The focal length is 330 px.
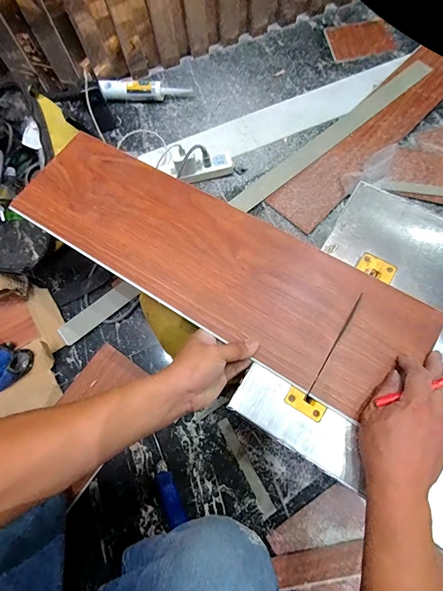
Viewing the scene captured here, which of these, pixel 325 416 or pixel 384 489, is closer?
pixel 384 489

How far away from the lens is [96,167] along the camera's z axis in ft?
1.85

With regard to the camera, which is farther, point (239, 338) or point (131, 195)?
point (131, 195)

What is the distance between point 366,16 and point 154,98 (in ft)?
2.54

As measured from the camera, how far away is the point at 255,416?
0.41m

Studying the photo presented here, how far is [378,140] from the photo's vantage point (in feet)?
2.92

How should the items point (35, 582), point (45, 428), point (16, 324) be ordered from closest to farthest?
point (45, 428), point (35, 582), point (16, 324)

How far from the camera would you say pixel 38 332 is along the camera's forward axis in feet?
2.51

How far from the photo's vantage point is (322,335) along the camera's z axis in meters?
0.43

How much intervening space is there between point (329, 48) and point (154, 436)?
1.23 meters

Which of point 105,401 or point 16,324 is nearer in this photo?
point 105,401

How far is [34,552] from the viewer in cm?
43.1

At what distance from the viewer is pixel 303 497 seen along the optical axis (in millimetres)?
626

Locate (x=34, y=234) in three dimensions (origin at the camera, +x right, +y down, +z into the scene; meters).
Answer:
(-0.415, -0.136, 0.729)

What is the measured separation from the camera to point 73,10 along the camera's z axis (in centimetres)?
121.3

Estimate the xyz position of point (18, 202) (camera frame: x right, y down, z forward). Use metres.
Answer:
(-0.345, -0.158, 0.556)

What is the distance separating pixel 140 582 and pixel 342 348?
327 mm

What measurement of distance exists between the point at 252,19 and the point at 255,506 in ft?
4.46

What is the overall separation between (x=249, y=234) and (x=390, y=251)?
204 millimetres

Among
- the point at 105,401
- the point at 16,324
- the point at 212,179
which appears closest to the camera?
the point at 105,401

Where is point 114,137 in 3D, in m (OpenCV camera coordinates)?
(-0.317, -0.470, 0.975)

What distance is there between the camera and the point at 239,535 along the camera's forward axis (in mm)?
320

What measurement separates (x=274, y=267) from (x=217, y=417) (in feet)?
1.22
